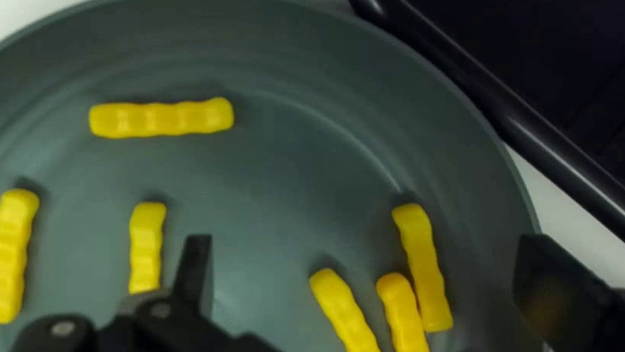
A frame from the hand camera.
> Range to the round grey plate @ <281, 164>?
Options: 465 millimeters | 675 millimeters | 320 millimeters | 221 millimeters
221 millimeters
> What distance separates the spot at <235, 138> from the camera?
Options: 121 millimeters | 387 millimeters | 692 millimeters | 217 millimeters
217 millimeters
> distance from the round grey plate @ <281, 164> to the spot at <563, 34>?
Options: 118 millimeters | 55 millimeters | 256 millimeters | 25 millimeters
118 millimeters
